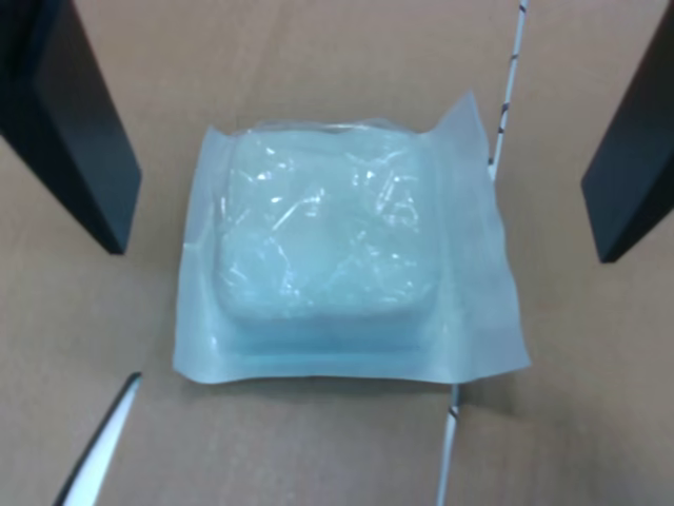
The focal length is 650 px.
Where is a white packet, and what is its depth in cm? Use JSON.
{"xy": [344, 245], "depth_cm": 14.9}
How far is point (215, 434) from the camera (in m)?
0.152
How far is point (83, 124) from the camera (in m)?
0.096
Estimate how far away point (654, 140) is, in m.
0.092
